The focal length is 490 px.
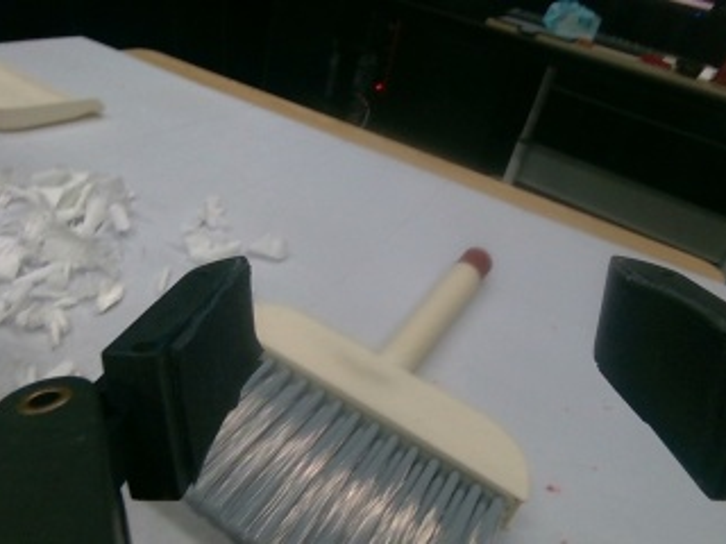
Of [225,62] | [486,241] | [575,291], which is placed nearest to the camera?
[575,291]

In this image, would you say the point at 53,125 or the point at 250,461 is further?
the point at 53,125

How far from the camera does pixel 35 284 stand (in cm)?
26.9

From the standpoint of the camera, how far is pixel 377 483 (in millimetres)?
198

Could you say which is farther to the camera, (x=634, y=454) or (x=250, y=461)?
(x=634, y=454)

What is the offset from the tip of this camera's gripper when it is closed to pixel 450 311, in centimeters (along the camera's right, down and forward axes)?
(4.0, 1.8, 19.4)

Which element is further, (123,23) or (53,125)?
(123,23)

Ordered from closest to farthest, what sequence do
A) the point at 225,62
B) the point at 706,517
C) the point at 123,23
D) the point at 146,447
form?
the point at 146,447, the point at 706,517, the point at 123,23, the point at 225,62

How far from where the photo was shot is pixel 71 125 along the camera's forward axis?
432mm

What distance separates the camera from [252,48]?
1661mm

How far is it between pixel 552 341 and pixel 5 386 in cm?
29.1

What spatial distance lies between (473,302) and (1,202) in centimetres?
31.0

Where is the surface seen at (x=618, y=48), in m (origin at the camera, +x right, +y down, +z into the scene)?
(0.659, -0.577, 1.231)

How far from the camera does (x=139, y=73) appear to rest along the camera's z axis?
57.2 cm

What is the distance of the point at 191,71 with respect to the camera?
0.662 meters

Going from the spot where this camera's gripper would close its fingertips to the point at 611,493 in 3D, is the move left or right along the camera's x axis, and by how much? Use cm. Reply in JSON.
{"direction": "right", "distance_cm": 10.3}

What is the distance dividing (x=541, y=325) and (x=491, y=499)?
0.153 metres

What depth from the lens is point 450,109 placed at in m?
1.847

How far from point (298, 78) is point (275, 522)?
5.731ft

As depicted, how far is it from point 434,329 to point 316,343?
0.079 metres

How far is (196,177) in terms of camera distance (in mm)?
399

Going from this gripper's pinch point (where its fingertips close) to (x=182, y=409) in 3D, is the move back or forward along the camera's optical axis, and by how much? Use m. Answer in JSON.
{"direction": "back", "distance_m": 0.043}

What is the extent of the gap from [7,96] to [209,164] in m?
0.200

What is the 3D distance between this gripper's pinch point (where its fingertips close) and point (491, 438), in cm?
13.3

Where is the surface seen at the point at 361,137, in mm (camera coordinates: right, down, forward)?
(0, -158, 576)

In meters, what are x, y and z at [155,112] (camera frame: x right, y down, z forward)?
(-0.202, -0.156, 0.490)

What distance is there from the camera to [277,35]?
5.541 ft
